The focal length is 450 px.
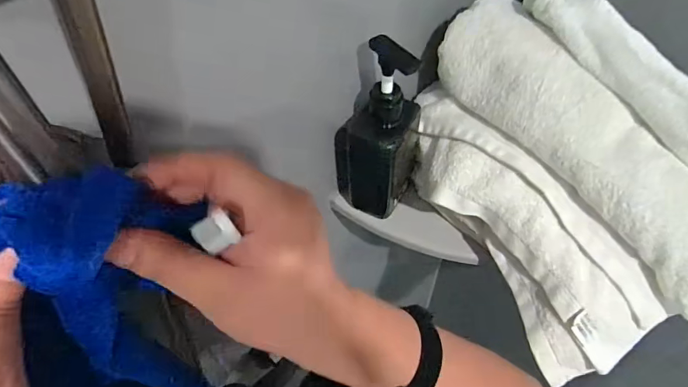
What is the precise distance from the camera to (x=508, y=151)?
0.38 metres

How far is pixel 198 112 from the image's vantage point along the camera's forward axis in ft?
1.23

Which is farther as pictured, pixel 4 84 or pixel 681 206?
pixel 681 206

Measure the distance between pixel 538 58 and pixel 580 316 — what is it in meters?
0.22

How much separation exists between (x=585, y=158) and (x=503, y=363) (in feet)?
0.61

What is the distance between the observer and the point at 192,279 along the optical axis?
0.22m

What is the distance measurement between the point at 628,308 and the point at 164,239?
0.36 m

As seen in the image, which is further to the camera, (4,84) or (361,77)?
(361,77)

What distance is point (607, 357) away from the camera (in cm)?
35.7

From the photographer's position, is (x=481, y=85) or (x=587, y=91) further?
(x=481, y=85)

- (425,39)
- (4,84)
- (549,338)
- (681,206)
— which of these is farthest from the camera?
(425,39)

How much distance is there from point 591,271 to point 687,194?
0.312 ft

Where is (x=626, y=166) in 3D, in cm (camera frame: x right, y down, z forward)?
(22.4, -2.2, 33.0)

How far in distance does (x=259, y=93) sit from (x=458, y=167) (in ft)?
0.59

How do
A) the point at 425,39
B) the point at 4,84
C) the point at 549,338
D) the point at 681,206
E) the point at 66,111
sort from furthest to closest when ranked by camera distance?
the point at 425,39, the point at 549,338, the point at 681,206, the point at 66,111, the point at 4,84

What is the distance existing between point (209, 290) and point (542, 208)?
0.888 ft

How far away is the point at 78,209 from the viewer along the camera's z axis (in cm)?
21.3

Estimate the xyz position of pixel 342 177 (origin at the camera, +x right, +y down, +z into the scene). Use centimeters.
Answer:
(0.0, -1.6, 45.5)

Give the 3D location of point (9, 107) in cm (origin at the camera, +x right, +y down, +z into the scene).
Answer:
(-11.9, -3.1, 17.7)

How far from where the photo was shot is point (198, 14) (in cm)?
36.7

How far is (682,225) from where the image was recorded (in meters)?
0.32

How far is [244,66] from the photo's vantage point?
1.242 ft

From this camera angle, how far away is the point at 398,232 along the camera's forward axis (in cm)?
45.9
